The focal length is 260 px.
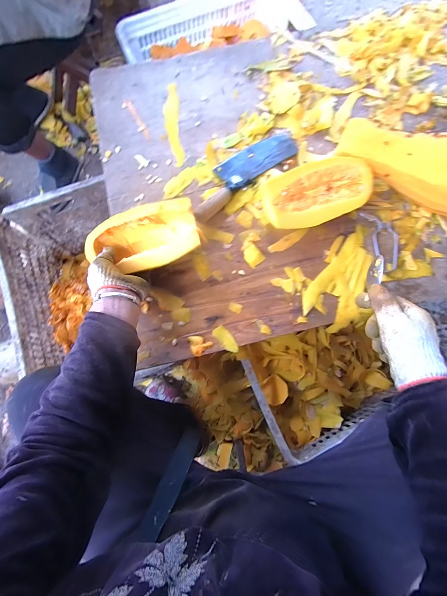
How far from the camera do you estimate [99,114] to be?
0.602 meters

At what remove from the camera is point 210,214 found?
0.511 m

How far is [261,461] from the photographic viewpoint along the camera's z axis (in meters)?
0.692

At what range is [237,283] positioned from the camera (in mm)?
492

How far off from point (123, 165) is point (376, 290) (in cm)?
54.9

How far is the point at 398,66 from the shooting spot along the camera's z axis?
577 millimetres

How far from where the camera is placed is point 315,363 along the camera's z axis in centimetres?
58.2

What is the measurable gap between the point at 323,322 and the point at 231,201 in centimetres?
29.2

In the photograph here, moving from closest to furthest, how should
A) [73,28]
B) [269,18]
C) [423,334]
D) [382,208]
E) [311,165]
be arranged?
1. [423,334]
2. [311,165]
3. [382,208]
4. [73,28]
5. [269,18]

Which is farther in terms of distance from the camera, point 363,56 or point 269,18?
point 269,18

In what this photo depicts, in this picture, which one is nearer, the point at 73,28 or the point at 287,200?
the point at 287,200

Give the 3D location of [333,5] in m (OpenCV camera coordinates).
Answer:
(0.473, -1.261, 1.130)

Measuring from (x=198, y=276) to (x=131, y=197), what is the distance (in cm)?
22.3

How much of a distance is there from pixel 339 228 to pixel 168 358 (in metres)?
0.403

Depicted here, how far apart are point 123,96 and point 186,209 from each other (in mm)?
392

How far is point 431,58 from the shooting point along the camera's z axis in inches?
23.22

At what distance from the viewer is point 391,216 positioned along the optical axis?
50.9 centimetres

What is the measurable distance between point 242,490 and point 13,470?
0.269 metres

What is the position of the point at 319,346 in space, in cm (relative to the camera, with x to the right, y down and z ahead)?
(22.2, 11.3, 60.9)

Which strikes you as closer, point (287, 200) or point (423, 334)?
point (423, 334)

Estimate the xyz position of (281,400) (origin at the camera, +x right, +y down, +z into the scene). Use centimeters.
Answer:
(12.0, 21.2, 54.3)

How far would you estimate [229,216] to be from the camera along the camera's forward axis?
52.1 cm

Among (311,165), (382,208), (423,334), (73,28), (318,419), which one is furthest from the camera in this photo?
(73,28)
